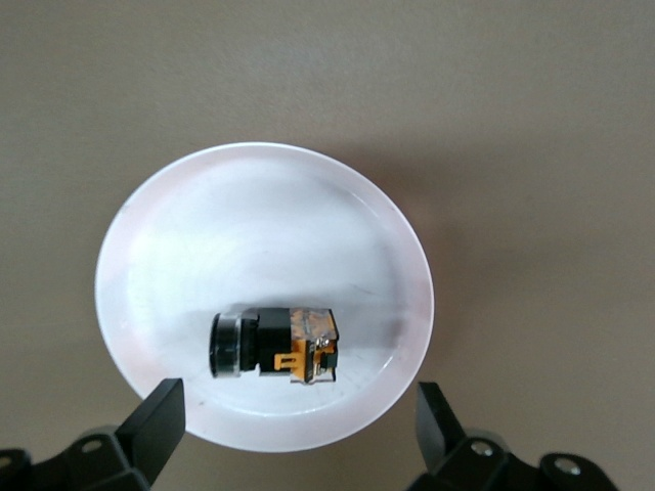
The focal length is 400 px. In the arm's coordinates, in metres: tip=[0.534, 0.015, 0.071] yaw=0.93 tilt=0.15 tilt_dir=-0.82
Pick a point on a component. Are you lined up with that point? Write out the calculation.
Component: pixel (292, 342)
Where the gripper would land: (310, 342)
Gap right in the picture ≈ -0.010 m
Gap up in the picture ≈ 0.000 m
Picture right, in the arm's axes = (cos(yaw), sin(yaw)) = (cos(0.93), sin(0.93)) = (0.598, 0.802)
Picture up, in the arm's axes = (-sin(yaw), cos(yaw)) = (-0.802, 0.598)
Move = gap right · picture right + gap up · picture up = -0.010 · (0.598, 0.802) + 0.000 · (-0.802, 0.598) = (-0.006, -0.008) m
New position = tip + move = (0.534, 0.015) + (-0.006, -0.008) = (0.528, 0.007) m
Distance to move = √((-0.006)² + (-0.008)²) = 0.010 m
Lined up (within 0.02 m)? 0.010 < 0.02, so yes
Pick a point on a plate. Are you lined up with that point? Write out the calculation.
Plate: pixel (239, 227)
Where the gripper would land: (310, 342)
Gap right in the picture ≈ -0.041 m
Gap up in the picture ≈ 0.054 m
Picture right, in the arm's axes = (cos(yaw), sin(yaw)) = (cos(0.93), sin(0.93)) = (0.598, 0.802)
Picture up, in the arm's axes = (-sin(yaw), cos(yaw)) = (-0.802, 0.598)
Move = gap right · picture right + gap up · picture up = -0.041 · (0.598, 0.802) + 0.054 · (-0.802, 0.598) = (-0.068, -0.001) m
New position = tip + move = (0.534, 0.015) + (-0.068, -0.001) = (0.466, 0.014) m
Distance to move = √((-0.068)² + (-0.001)²) = 0.068 m
Lined up (within 0.02 m)? 0.068 ≥ 0.02, so no
